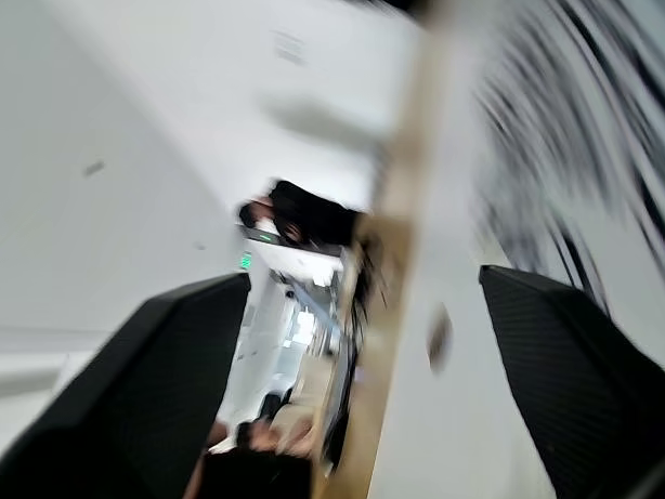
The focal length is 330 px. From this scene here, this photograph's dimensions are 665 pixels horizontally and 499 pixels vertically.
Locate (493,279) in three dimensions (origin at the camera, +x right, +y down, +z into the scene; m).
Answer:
(0.045, 0.008, 0.089)

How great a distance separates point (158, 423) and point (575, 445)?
77mm

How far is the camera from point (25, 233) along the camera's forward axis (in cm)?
155.1

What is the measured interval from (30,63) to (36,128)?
25.7 cm

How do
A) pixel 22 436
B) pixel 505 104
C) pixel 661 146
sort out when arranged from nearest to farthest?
1. pixel 22 436
2. pixel 661 146
3. pixel 505 104

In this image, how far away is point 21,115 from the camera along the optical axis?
1.404m

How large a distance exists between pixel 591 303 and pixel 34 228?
2.102m

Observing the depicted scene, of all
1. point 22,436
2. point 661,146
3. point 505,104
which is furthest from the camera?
point 505,104

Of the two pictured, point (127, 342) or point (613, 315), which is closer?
point (127, 342)

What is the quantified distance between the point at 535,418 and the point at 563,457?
0.010 metres

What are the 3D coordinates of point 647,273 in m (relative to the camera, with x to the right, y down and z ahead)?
(0.127, 0.010, 0.127)

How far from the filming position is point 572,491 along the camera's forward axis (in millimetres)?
56

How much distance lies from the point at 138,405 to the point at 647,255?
17.8cm

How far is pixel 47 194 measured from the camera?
5.254ft

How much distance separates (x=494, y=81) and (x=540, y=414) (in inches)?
11.20

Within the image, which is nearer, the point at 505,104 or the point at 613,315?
the point at 613,315

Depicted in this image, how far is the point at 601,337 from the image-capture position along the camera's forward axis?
5.7 cm

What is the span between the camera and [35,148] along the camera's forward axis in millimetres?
1496

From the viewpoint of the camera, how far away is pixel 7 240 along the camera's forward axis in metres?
1.485

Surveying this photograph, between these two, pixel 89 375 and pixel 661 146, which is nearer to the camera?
pixel 89 375

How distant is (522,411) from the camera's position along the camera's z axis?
0.075m

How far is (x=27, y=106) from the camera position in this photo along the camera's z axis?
1.422 metres

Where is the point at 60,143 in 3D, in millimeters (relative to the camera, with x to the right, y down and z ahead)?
(-1272, -493, 1596)
